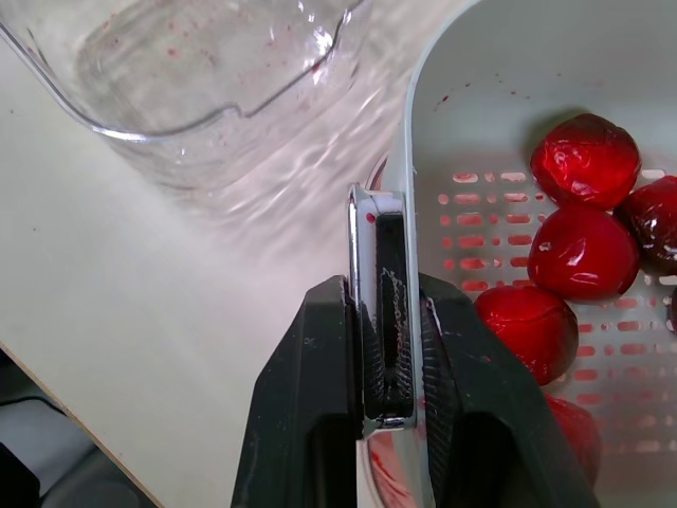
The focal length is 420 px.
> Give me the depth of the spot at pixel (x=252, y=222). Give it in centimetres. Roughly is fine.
22cm
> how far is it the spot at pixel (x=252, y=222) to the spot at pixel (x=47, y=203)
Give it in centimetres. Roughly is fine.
11cm
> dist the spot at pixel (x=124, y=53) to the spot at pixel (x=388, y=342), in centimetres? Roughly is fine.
24cm
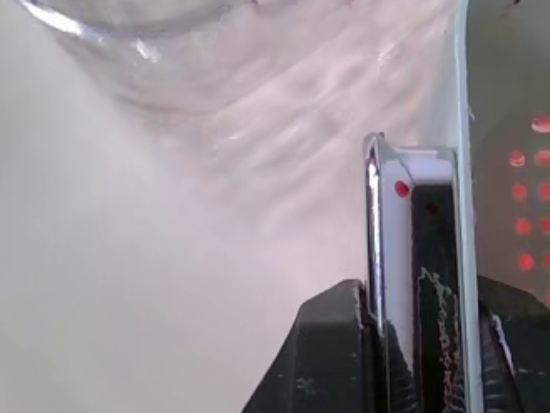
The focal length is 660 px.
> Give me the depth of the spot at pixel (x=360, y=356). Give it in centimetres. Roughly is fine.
7cm
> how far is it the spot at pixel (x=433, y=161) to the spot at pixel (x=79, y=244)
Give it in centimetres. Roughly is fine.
17cm
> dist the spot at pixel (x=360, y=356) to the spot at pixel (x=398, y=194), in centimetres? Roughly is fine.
2cm
